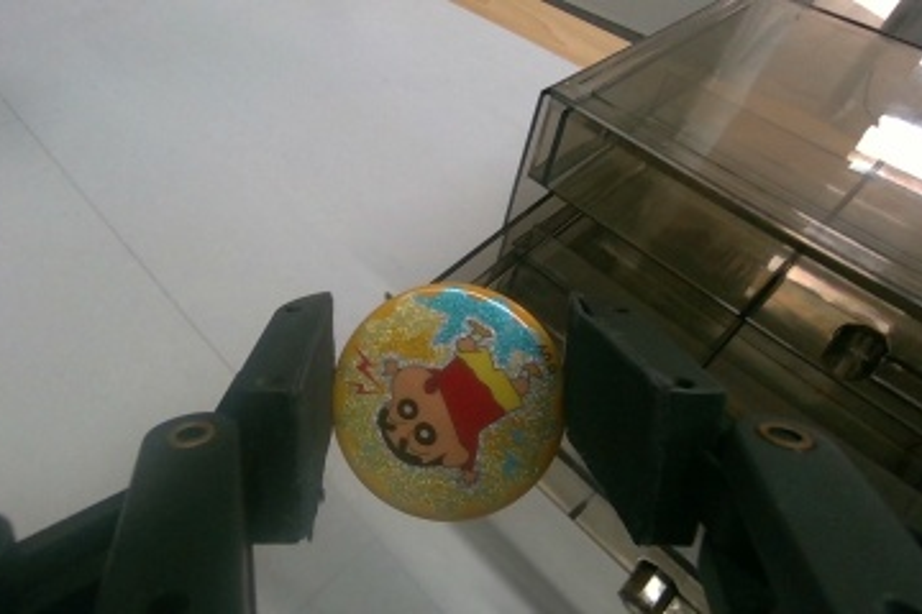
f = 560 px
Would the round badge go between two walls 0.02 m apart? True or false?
false

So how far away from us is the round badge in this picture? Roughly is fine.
0.08 m

